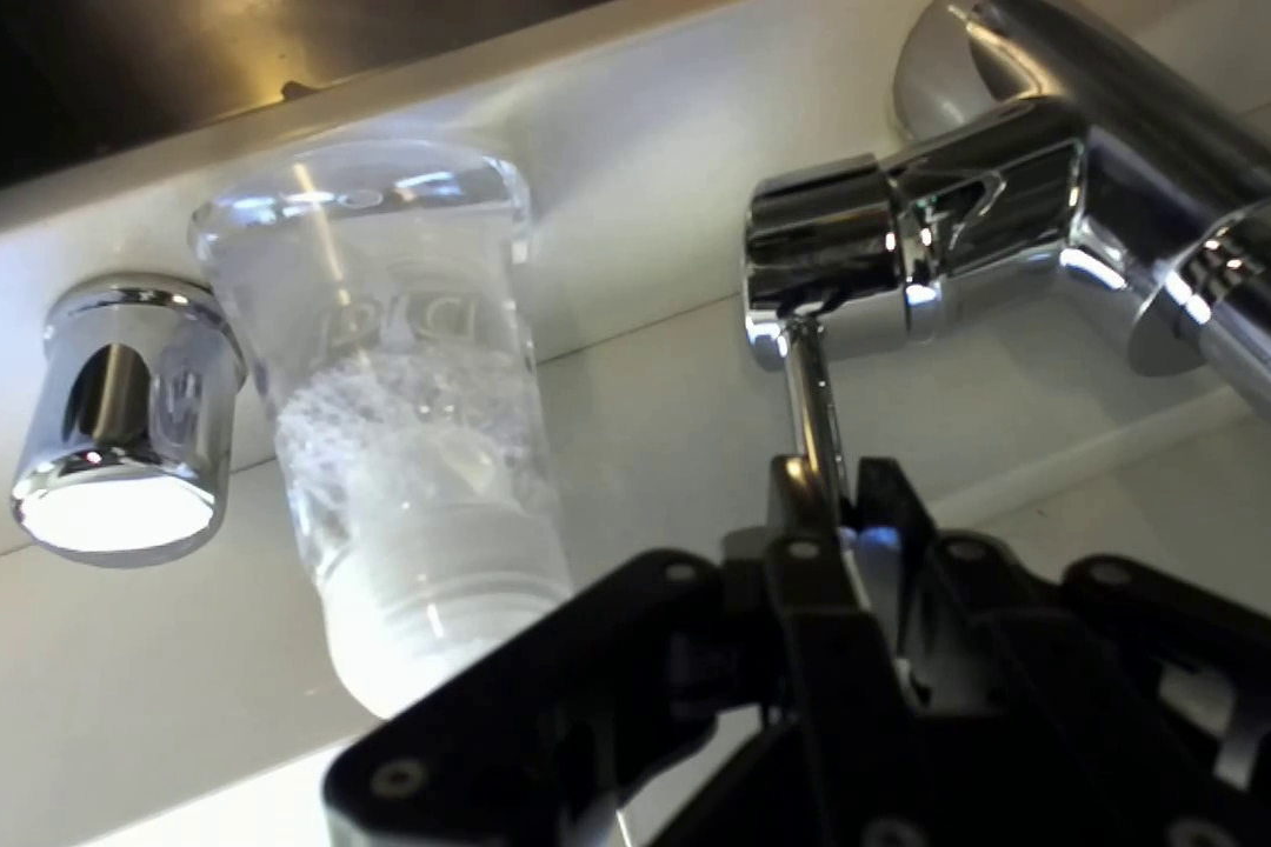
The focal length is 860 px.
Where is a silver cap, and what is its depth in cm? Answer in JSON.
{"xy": [119, 489], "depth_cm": 19.0}
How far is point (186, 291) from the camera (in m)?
0.219
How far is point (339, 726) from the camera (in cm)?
22.1
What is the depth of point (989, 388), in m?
0.258
